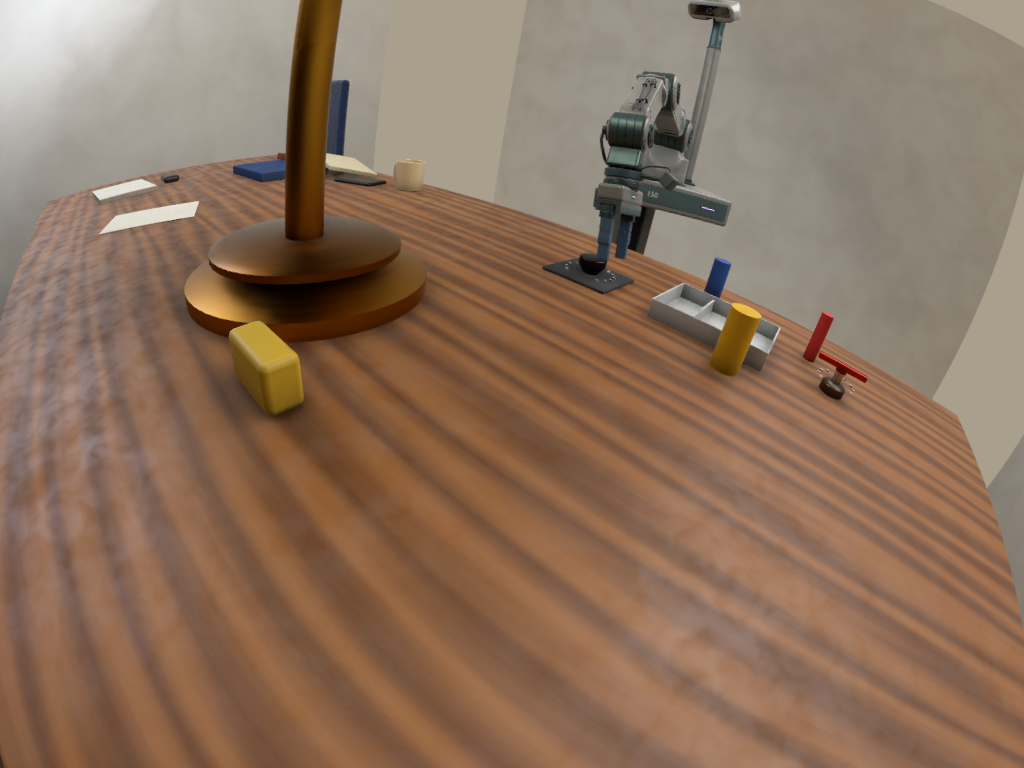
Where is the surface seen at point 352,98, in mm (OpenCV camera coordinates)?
(-1186, -2123, 2781)

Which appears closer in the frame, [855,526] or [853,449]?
[855,526]

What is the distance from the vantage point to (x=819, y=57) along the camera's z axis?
7.212ft

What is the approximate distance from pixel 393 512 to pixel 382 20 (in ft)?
12.168

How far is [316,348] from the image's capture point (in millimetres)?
467

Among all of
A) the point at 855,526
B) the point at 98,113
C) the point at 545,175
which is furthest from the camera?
the point at 545,175

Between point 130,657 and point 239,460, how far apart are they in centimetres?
18.0

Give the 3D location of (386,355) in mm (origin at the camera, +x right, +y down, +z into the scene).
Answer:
(-135, -31, 478)

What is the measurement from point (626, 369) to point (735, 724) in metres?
0.406

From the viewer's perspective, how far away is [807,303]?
3.021m

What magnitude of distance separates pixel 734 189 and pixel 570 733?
378.3 cm

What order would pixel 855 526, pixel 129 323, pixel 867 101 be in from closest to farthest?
pixel 855 526, pixel 129 323, pixel 867 101

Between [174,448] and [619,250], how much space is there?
2.511 ft

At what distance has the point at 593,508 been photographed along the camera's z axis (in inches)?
13.43

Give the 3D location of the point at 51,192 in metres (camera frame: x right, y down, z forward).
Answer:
(-2.604, -1.083, 1.451)

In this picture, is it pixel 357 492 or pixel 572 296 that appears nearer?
pixel 357 492

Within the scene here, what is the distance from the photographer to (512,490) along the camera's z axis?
0.345m

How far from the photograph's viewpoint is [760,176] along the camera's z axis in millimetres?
2905

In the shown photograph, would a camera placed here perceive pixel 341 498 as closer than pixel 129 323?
Yes

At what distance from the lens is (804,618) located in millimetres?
264

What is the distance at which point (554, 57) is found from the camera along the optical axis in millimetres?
3535

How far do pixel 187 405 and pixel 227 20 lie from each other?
3.018m

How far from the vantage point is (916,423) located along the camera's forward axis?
1.867 ft
